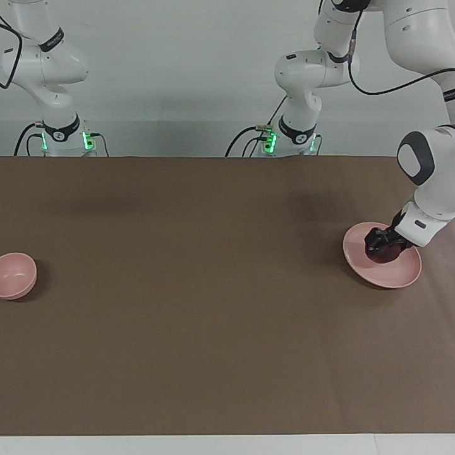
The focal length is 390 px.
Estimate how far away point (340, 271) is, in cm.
99.7
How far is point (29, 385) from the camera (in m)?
0.826
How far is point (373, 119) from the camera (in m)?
1.934
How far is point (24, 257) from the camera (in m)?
0.970
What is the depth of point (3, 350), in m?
0.872
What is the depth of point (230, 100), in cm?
183.7
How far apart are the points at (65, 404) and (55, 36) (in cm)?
92.8
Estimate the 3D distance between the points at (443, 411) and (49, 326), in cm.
87.2
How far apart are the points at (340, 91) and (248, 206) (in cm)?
105.6
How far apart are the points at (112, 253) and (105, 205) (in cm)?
17.0
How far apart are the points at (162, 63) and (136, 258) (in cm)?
102.9
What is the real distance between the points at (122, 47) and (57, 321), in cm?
120.1
